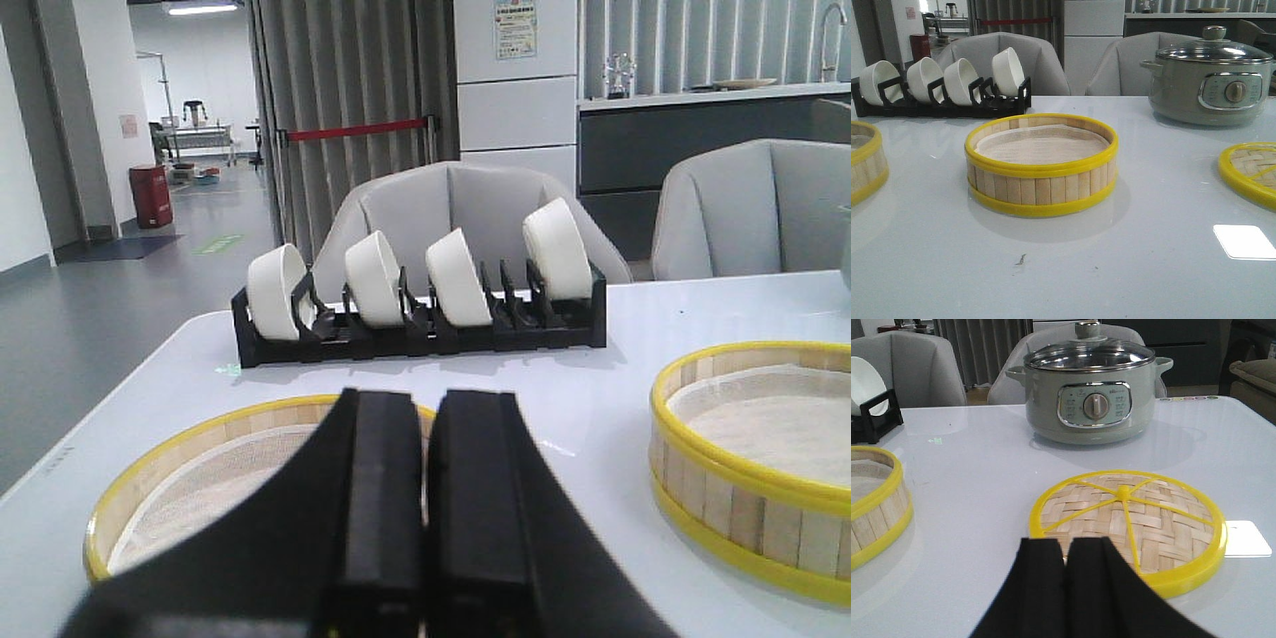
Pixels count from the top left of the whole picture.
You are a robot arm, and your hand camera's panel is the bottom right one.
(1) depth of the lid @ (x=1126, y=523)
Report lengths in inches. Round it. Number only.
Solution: 14
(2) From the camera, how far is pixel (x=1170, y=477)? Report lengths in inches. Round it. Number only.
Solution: 20
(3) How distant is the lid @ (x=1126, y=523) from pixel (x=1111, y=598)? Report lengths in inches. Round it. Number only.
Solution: 11
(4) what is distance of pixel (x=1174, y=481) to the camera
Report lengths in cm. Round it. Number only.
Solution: 46
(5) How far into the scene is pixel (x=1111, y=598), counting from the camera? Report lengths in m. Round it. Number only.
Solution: 0.09
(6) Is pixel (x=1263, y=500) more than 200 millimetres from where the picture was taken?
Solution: yep
